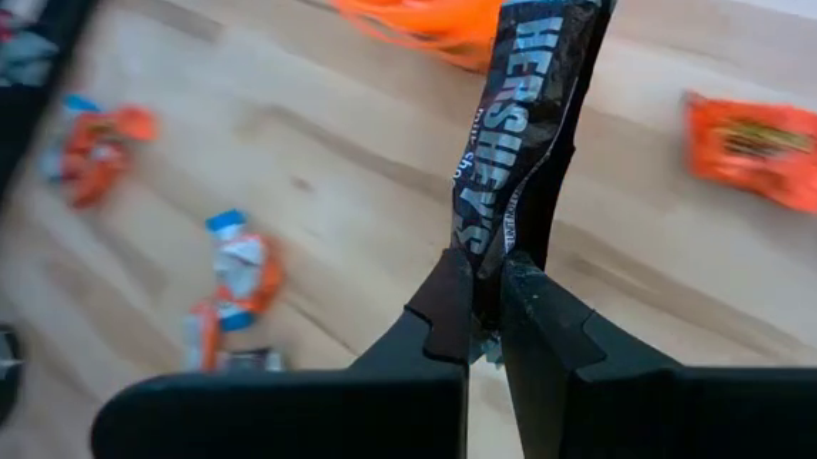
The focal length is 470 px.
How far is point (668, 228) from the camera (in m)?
0.262
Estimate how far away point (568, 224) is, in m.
0.283
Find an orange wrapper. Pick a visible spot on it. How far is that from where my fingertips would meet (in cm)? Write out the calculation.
Where the fingertips would meet: pixel (497, 278), depth ≈ 10.9 cm
Orange wrapper: pixel (767, 150), depth ≈ 23.6 cm
Forward = object depth - fingertip depth = 23.6 - 10.9 = 12.7 cm
Right of the fingertips ≈ 15.1 cm
Down from the fingertips ≈ -4.4 cm
Distance = √(forward² + right² + down²) = √(12.7² + 15.1² + (-4.4)²) = 20.2 cm
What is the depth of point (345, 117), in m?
0.359
